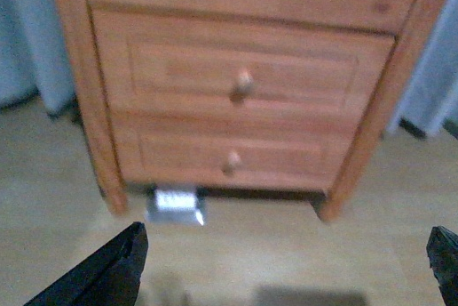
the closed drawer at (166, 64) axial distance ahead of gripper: 37.6 centimetres
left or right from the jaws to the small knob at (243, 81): left
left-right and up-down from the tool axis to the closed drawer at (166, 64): 11.9 centimetres left, 4.8 centimetres down
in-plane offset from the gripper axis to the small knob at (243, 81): 2.1 centimetres left, 7.4 centimetres down
